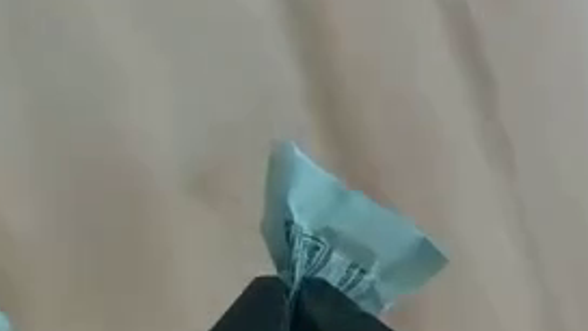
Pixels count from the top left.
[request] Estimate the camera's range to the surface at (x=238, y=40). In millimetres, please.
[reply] I'd estimate 188 millimetres.
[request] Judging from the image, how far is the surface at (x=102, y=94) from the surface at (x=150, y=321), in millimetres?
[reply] Best guess: 61 millimetres.
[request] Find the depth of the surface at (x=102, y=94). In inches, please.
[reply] Maybe 7.1 inches.
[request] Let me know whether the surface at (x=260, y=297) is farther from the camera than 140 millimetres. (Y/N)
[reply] N.
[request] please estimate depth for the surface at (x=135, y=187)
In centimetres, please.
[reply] Around 18.1 centimetres.
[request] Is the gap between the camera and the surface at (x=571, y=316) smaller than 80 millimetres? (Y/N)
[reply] N.
